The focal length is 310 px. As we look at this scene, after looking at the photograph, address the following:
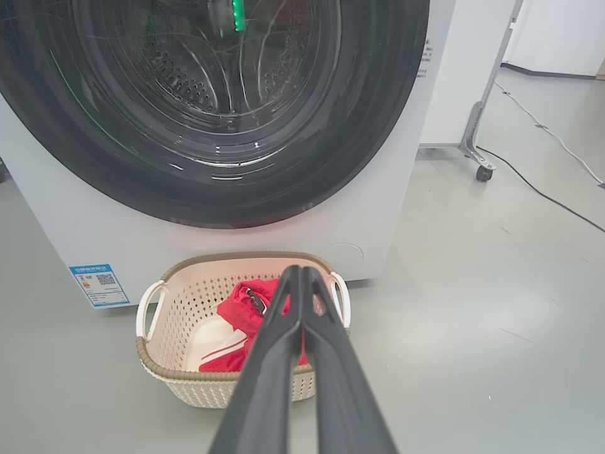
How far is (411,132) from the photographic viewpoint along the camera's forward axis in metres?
0.446

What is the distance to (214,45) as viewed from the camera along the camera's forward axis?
382 millimetres

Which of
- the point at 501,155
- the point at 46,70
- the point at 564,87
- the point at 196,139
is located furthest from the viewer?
the point at 564,87

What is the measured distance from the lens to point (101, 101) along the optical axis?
356 mm

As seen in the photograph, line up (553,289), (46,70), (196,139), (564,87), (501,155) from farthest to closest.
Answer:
(564,87), (501,155), (553,289), (196,139), (46,70)

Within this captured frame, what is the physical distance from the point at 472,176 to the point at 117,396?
1.194m

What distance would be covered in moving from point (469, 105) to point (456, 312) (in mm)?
790

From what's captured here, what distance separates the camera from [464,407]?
47.3 cm

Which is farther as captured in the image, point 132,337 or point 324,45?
point 132,337

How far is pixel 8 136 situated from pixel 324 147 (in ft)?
1.292

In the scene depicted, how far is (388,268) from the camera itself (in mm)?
714

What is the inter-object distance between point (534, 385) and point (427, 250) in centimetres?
34.3

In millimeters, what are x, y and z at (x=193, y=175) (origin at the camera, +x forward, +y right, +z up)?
(409, -144, 68)

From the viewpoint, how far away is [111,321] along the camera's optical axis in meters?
0.568

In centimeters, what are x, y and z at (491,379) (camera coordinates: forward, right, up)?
(51.0, 31.4, -25.3)

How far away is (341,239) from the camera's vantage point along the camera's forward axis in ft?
1.822

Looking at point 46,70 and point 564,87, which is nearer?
point 46,70

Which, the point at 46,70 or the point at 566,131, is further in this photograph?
the point at 566,131

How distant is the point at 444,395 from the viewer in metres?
0.487

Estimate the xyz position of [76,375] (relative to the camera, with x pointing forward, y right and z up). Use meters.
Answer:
(0.485, -0.365, -0.241)

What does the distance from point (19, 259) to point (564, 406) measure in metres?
1.103

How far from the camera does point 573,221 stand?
91.4 centimetres

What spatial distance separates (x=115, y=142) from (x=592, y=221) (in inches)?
48.79
